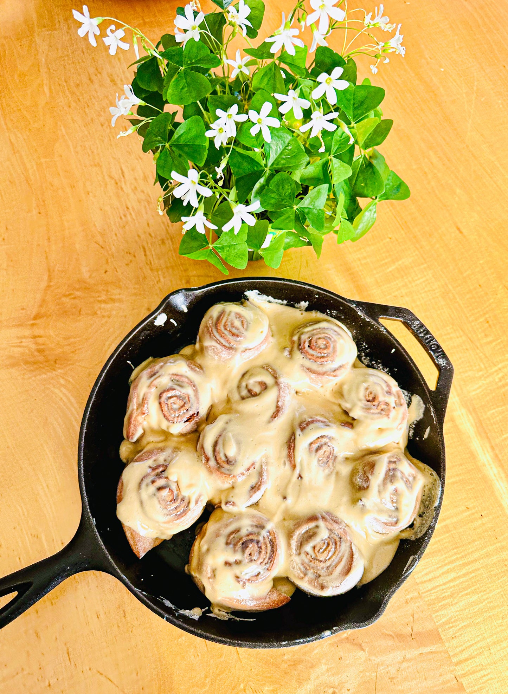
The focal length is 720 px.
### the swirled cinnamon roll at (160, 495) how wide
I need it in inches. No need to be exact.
~3 inches

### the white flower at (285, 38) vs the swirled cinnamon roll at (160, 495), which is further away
the swirled cinnamon roll

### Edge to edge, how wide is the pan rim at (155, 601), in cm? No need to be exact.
~30 centimeters

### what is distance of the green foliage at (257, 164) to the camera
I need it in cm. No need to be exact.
~51 centimeters

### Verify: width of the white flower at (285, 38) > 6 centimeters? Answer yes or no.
no

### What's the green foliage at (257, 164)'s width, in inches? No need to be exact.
~8 inches

